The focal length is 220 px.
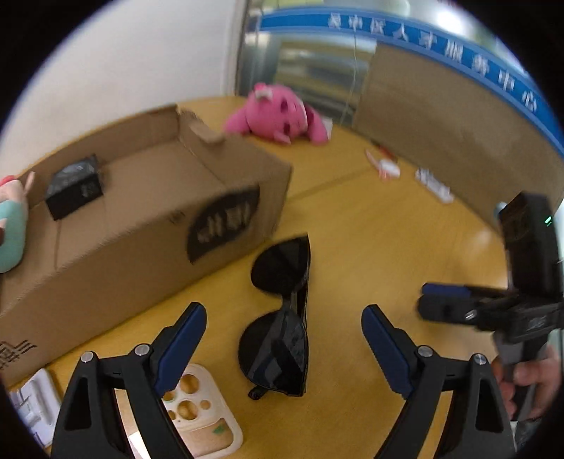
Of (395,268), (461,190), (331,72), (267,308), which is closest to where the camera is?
(267,308)

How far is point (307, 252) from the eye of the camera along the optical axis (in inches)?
7.77

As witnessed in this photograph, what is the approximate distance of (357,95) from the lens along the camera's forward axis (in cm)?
53.2

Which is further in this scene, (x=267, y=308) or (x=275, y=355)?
(x=267, y=308)

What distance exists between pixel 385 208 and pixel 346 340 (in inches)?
9.26

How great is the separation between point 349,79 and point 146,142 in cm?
60.6

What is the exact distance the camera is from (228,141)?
0.790 ft

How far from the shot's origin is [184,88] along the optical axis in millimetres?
644

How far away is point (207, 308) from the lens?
170mm

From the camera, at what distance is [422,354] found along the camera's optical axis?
6.4 centimetres

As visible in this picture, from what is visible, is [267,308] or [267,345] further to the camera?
[267,308]

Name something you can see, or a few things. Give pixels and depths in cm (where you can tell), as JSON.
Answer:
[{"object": "yellow table", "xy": [387, 247], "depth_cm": 25.9}, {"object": "open cardboard box", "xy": [148, 226], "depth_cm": 10.8}, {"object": "small black box", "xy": [74, 187]}, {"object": "pink plush", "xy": [278, 114], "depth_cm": 37.1}, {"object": "clear phone case", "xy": [197, 406]}]

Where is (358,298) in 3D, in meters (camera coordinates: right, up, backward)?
(0.073, -0.054, -0.201)

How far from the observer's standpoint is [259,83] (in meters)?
0.758

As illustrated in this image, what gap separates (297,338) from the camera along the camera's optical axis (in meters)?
0.145

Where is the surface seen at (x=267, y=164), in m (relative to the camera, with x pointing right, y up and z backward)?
(-0.017, 0.081, -0.209)

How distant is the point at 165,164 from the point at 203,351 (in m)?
0.295

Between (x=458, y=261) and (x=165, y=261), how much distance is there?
1.277 ft
